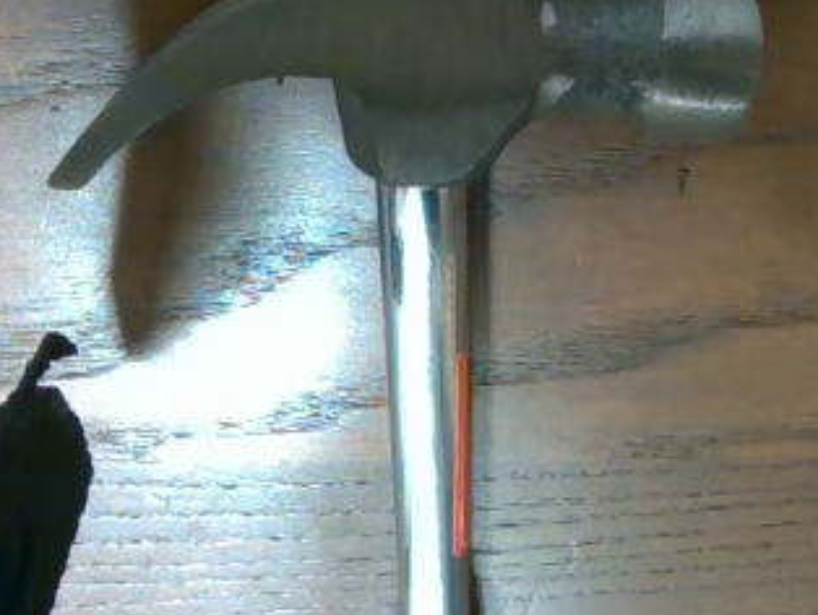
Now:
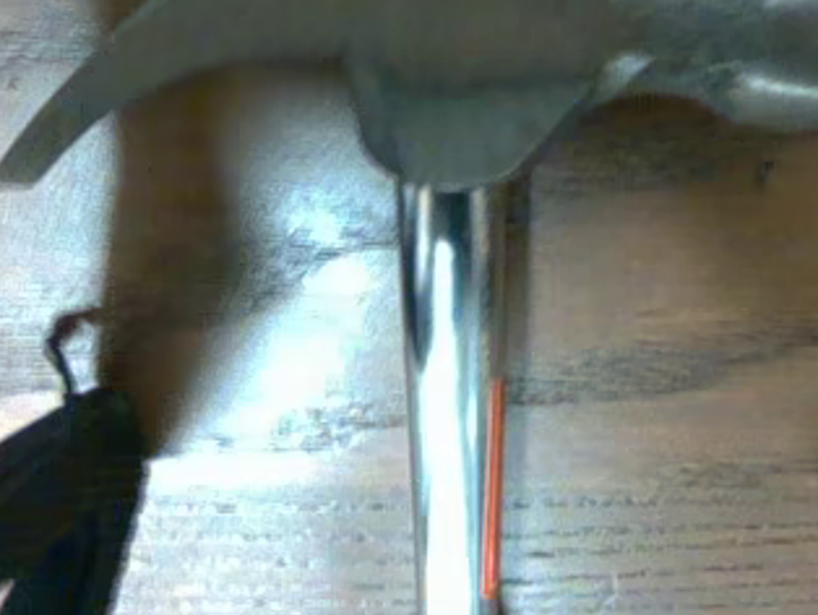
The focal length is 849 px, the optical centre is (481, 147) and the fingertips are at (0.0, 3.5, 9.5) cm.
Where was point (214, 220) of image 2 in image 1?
[222, 225]
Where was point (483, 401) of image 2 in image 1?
[452, 377]
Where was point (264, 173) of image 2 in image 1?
[265, 182]
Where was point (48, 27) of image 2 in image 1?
[88, 59]
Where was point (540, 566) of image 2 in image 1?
[507, 536]
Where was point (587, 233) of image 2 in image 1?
[539, 231]
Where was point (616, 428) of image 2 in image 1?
[569, 405]
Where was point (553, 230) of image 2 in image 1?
[510, 229]
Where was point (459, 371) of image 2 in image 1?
[431, 347]
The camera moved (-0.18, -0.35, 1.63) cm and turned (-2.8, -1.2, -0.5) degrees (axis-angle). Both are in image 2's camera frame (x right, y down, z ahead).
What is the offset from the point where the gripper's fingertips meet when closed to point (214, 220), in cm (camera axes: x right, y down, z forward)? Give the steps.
Same point in image 1: (222, 225)
Lens distortion: small
Corrected for the turn = (222, 225) rotated by (2.8, 1.2, 0.5) degrees = (242, 181)
Parallax in y = 181 − 220 = -39 px
Pixels from centre = 181 − 147 = 34 px
Depth = (focal length × move down − pixels from centre × move ahead) ÷ parallax = (849 × (-0.35) − 34 × 1.63) ÷ (-39) = (-297.15 − 55.42) ÷ (-39) = -352.57 ÷ (-39) = 9.0 cm
Right of the camera = (x − centre x) × depth ÷ focal length = (214 − 481) × 9.0 ÷ 849 = -2.8 cm
Down from the camera = (y − centre y) × depth ÷ focal length = (220 − 147) × 9.0 ÷ 849 = 0.8 cm
From the fingertips = (right, down, depth) − fingertips = (-2.8, 0.8, 9.0) − (0.0, 3.5, 9.5) = (-2.8, -2.7, -0.5) cm
Between the fingers? no
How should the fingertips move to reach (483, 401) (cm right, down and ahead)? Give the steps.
Same point in image 1: (452, 377)
Lens distortion: small
Corrected for the turn = (452, 377) rotated by (2.8, 1.2, 0.5) degrees = (468, 333)
Parallax in y = 333 − 401 = -68 px
Pixels from centre = 333 − 147 = 186 px
Depth = (focal length × move down − pixels from centre × move ahead) ÷ parallax = (849 × (-0.35) − 186 × 1.63) ÷ (-68) = (-297.15 − 303.18) ÷ (-68) = -600.33 ÷ (-68) = 8.8 cm
Right of the camera = (x − centre x) × depth ÷ focal length = (483 − 481) × 8.8 ÷ 849 = 0.0 cm
Down from the camera = (y − centre y) × depth ÷ focal length = (401 − 147) × 8.8 ÷ 849 = 2.6 cm
From the fingertips = (right, down, depth) − fingertips = (0.0, 2.6, 8.8) − (0.0, 3.5, 9.5) = (0.0, -0.9, -0.7) cm
Between the fingers? maybe
